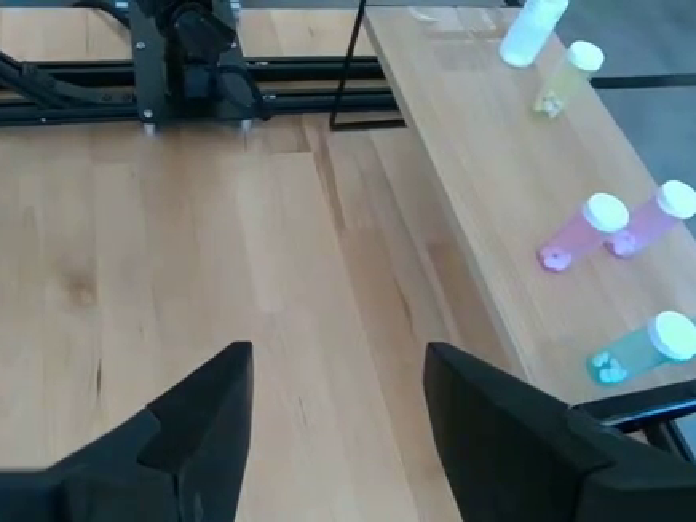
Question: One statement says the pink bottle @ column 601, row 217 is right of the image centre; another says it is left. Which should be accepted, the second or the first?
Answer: the first

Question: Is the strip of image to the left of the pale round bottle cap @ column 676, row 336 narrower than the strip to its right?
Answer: no

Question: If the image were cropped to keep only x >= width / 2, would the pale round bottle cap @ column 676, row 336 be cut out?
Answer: no

